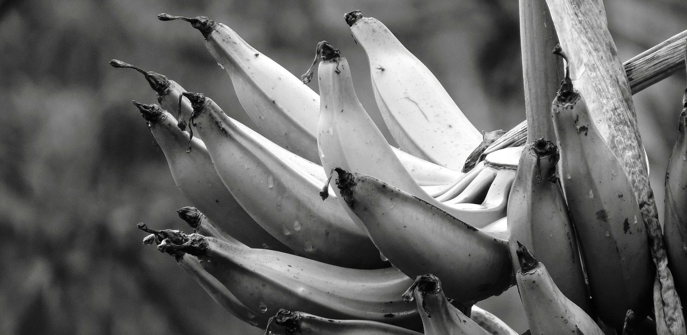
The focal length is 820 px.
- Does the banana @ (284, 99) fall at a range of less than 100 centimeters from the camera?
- yes
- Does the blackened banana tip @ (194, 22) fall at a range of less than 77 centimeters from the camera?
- yes
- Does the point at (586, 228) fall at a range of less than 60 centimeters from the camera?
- yes
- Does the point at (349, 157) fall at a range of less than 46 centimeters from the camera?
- yes
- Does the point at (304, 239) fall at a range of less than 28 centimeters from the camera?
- no
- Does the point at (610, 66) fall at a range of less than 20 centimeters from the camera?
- no
